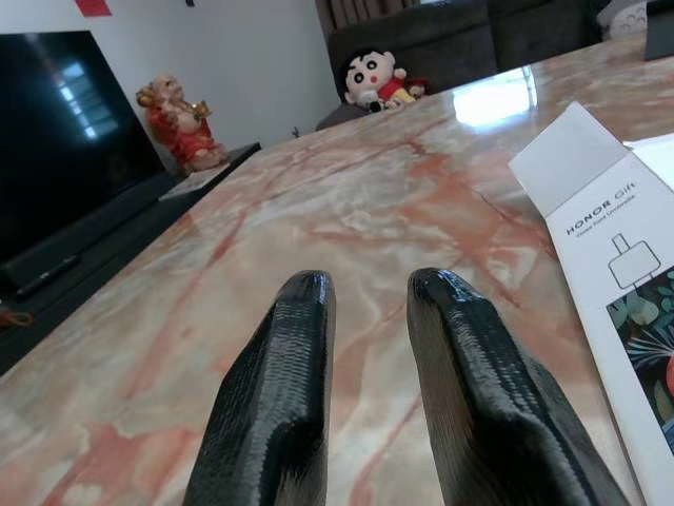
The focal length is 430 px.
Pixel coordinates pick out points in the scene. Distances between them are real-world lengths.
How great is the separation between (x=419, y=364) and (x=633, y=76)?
0.560 metres

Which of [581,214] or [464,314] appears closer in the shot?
[464,314]

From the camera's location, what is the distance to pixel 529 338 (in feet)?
0.659

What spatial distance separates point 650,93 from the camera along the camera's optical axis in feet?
1.401

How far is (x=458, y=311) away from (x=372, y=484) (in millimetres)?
121

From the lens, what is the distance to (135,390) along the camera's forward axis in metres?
0.276

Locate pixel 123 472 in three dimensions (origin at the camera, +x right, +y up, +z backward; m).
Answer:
(-0.109, -0.112, -0.215)

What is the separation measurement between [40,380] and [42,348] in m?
0.067

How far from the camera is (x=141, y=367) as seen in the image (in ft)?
0.980

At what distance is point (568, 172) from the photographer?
264 millimetres

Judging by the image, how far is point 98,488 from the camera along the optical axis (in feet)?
0.692

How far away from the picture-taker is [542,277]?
0.234 metres

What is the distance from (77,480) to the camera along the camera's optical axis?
0.221m

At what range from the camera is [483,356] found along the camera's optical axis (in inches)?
2.48

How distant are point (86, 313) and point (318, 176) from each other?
0.311 m

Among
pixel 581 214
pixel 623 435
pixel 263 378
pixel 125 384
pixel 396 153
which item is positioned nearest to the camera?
pixel 263 378

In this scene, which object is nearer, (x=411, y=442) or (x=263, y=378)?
(x=263, y=378)

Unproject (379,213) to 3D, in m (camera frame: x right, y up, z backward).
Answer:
(0.036, 0.034, -0.391)

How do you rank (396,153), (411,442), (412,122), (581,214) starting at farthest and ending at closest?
(412,122), (396,153), (581,214), (411,442)

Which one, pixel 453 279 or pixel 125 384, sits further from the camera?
pixel 125 384

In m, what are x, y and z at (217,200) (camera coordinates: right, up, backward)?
(-0.186, 0.075, -0.650)

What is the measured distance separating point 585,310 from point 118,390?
28.1 cm

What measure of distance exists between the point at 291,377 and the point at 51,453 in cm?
26.7
